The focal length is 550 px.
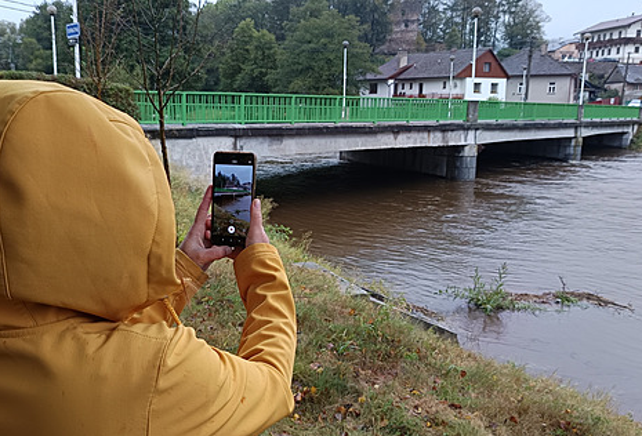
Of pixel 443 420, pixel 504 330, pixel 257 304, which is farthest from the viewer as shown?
pixel 504 330

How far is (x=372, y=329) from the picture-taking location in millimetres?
5580

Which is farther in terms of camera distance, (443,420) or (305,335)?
(305,335)

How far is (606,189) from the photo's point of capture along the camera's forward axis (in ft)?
77.2

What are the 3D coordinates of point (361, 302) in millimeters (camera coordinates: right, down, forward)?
(469, 1011, 6600)

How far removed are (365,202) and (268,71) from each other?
27.0 m

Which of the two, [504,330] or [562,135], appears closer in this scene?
[504,330]

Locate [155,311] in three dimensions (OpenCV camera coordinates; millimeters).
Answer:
(-344, 193, 1114)

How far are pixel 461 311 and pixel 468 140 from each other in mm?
17543

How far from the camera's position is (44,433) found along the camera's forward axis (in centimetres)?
92

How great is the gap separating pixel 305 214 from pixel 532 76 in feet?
180

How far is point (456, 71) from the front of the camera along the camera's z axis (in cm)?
5713

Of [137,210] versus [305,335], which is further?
[305,335]

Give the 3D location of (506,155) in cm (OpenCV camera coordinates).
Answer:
(1214, -415, 3738)

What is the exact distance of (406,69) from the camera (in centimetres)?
6087

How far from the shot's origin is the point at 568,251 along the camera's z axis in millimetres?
13891

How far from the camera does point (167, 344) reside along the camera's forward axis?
38.8 inches

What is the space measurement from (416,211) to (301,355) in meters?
14.5

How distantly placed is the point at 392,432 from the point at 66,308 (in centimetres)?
343

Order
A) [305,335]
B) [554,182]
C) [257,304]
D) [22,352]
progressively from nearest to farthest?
[22,352] → [257,304] → [305,335] → [554,182]

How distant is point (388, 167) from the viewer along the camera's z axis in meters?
29.2

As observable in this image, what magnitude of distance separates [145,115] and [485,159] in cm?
2506

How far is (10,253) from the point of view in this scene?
2.84ft
